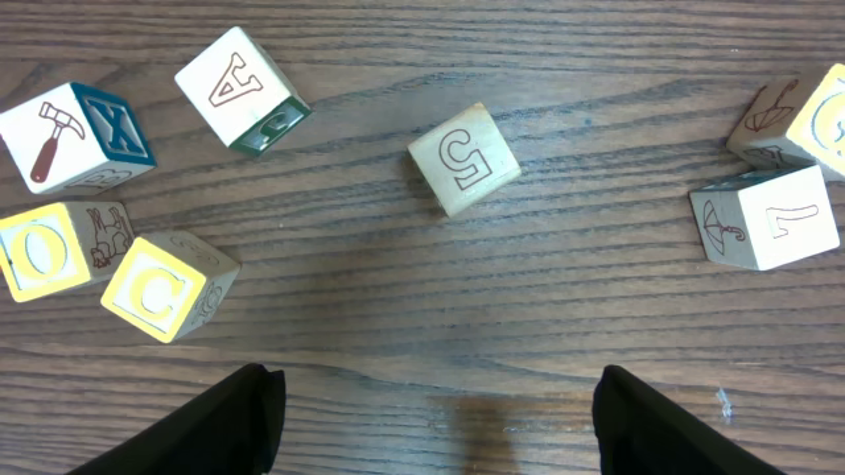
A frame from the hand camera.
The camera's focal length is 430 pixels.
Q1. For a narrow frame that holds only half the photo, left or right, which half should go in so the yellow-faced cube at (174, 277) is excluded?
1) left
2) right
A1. 2)

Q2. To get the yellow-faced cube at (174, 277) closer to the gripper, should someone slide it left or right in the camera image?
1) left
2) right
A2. 2)

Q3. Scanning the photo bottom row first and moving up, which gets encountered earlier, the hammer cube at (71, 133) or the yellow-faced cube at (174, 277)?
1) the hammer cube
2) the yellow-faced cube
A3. 2)

